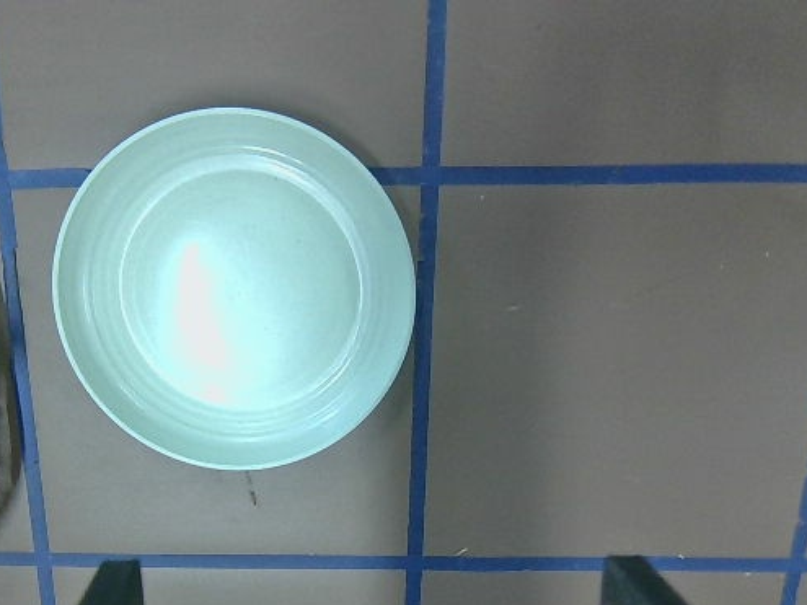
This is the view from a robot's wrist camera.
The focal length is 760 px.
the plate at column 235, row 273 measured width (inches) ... 7.8
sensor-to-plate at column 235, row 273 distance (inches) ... 17.0
